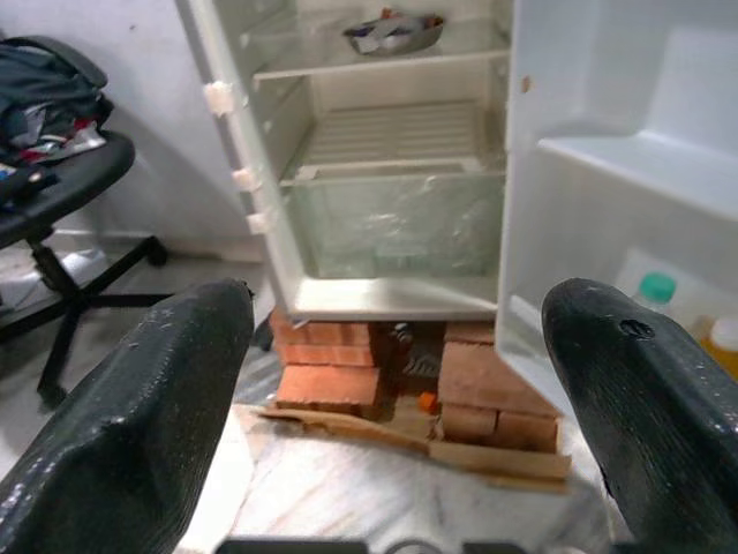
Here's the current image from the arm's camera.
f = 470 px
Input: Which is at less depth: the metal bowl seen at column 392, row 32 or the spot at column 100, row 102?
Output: the metal bowl seen at column 392, row 32
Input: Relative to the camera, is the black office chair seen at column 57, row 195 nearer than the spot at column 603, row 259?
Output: no
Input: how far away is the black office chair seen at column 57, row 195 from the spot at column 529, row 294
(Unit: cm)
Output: 91.7 cm
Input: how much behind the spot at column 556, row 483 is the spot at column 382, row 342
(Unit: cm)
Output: 17.4 cm
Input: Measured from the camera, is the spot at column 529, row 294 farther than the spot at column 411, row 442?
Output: no
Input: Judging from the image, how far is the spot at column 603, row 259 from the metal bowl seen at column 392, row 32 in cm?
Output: 42.2 cm
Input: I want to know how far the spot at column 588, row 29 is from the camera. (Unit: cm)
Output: 44.5 cm
